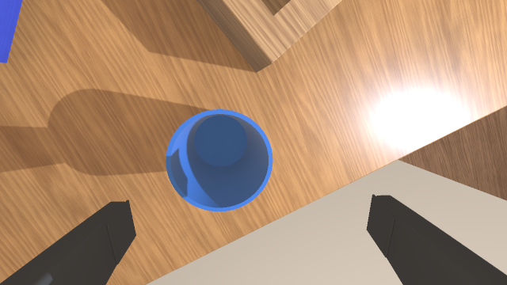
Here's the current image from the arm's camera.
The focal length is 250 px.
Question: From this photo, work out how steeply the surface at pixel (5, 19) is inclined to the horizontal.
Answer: 90°

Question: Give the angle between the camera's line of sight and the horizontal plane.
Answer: 77°

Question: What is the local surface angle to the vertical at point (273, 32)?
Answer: 90°

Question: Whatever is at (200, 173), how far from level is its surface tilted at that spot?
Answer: 84°

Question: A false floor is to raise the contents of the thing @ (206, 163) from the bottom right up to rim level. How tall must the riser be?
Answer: 62 mm

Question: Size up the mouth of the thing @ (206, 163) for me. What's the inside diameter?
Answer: 54 mm

